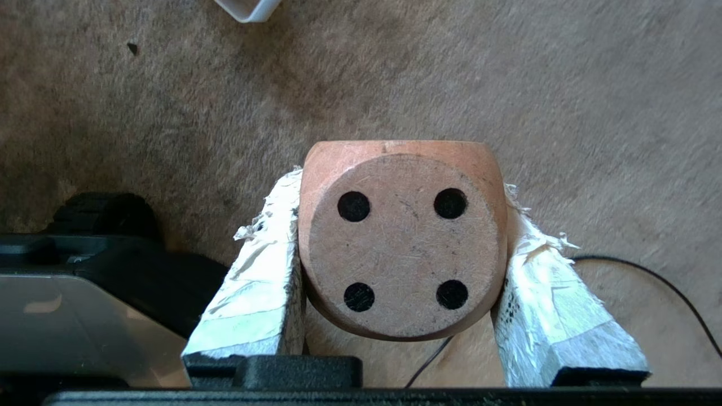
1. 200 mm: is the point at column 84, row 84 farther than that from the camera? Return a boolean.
true
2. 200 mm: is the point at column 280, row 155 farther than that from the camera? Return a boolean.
true
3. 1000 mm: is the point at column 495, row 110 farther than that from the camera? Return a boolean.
false
